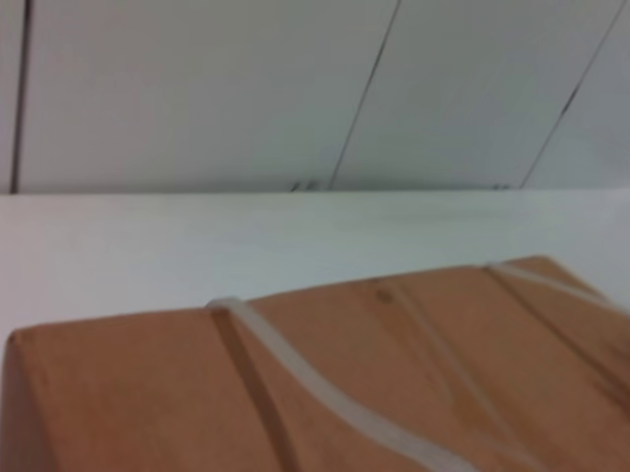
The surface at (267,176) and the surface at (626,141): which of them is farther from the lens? the surface at (626,141)
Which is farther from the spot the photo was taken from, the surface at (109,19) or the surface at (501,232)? the surface at (501,232)
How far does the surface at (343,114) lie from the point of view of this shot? about 76.7 cm
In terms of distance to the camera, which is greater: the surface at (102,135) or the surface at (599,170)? the surface at (599,170)
